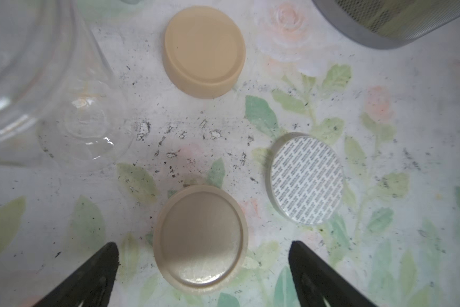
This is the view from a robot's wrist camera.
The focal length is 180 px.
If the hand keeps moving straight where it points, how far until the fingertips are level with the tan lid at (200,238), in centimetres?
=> Roughly 3.5 cm.
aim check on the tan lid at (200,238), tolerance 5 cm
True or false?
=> true
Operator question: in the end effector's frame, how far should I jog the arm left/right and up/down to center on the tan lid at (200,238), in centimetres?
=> Left by 0.5 cm, down by 3.2 cm.
